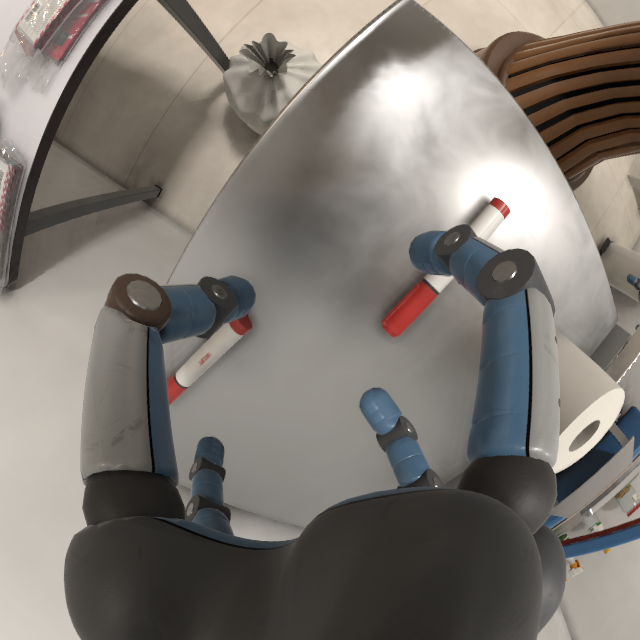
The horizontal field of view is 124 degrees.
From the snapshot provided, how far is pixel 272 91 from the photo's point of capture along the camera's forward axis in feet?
1.748

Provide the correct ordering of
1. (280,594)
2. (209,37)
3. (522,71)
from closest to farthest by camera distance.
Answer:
(280,594), (209,37), (522,71)

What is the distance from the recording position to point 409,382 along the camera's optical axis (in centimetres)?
26.5

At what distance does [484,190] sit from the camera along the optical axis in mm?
185

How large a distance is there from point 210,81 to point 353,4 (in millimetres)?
600

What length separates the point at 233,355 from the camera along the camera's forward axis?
24.1cm

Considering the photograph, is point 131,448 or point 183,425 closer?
point 131,448

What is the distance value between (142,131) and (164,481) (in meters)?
1.220

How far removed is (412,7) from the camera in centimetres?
11.7

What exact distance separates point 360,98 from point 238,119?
3.002ft

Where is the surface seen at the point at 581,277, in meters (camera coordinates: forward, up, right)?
(0.222, 0.045, 0.276)

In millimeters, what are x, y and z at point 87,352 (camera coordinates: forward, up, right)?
(383, -54, -388)

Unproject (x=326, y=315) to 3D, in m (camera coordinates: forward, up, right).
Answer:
(0.228, 0.003, 0.005)

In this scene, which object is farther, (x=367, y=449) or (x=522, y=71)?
(x=522, y=71)

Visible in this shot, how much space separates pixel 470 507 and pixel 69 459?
43.3cm

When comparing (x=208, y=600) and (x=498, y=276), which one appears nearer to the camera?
(x=208, y=600)

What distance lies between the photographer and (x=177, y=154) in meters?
0.859

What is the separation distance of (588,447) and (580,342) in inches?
5.33

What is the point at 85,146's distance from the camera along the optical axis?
0.777 metres

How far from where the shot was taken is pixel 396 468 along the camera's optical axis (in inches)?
6.03

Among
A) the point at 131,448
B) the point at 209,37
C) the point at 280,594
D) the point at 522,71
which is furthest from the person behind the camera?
the point at 522,71

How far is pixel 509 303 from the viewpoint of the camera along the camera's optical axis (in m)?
0.068

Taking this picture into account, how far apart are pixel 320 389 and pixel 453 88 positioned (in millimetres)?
271
